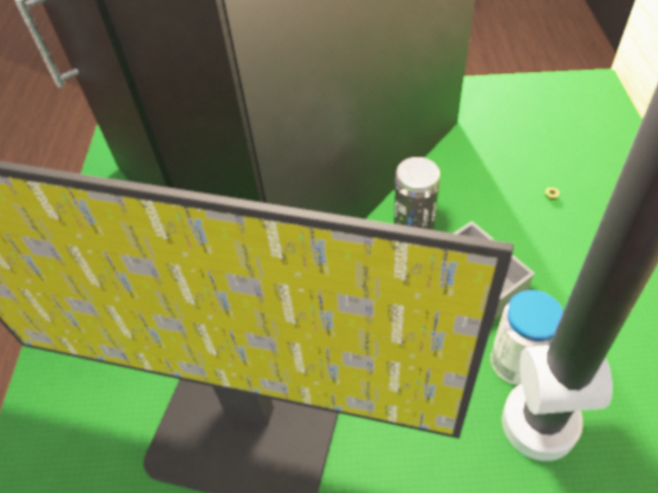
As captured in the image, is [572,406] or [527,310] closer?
[572,406]

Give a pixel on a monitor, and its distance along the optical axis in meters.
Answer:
(225,312), 0.537 meters

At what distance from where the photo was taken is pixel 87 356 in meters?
0.704

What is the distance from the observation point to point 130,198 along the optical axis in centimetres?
43.9

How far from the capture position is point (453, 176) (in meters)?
1.034

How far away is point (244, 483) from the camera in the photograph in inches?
28.52

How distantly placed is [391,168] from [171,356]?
19.18 inches

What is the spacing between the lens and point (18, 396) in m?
0.827

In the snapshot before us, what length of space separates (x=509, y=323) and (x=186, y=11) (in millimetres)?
491

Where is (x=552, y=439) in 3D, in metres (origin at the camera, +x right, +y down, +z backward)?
(0.265, 0.230, -0.705)

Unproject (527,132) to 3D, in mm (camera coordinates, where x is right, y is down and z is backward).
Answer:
(369, -213, -1095)

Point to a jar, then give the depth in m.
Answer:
(416,194), 0.836 m

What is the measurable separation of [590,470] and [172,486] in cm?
50.4

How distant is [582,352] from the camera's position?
560 millimetres

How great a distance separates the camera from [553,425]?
687 mm

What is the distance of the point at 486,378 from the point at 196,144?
1.580 feet

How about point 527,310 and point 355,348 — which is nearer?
point 355,348

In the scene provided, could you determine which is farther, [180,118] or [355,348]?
[180,118]

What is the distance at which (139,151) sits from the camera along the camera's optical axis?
2.871 feet
